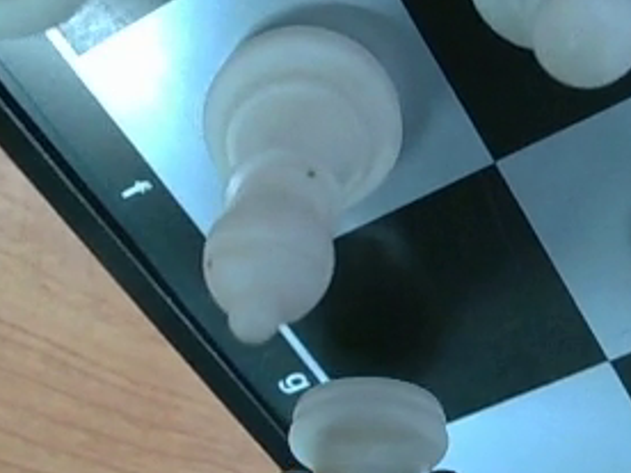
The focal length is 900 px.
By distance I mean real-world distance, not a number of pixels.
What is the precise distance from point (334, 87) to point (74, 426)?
86 millimetres

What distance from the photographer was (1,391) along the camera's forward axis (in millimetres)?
142

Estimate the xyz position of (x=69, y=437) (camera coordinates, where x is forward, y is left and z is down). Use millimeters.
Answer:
(147, 39, 32)

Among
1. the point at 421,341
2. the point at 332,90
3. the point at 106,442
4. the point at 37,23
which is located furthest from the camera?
the point at 106,442

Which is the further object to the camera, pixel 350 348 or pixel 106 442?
pixel 106 442

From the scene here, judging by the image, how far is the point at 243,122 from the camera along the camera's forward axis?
0.273 feet

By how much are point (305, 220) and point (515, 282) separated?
0.043m

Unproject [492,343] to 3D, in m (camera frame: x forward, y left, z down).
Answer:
(0.108, -0.021, 0.013)

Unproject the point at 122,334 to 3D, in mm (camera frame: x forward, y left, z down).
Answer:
(134, 28, 14)

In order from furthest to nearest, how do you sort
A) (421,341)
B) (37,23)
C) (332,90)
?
(421,341)
(332,90)
(37,23)

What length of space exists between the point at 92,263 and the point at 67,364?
2.0 cm

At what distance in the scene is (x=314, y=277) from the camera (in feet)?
0.220

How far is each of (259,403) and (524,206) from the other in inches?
1.70

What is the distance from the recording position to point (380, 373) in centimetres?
11.2

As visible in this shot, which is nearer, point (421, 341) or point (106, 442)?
point (421, 341)

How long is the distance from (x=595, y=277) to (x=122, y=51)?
5.7cm

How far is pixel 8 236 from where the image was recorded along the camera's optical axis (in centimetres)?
12.6

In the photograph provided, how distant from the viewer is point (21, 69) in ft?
0.306

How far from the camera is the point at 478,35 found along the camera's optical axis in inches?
3.41

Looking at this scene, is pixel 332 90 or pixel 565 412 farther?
pixel 565 412

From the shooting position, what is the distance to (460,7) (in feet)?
0.279

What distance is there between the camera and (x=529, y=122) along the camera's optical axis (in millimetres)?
91

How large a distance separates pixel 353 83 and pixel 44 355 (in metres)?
0.076
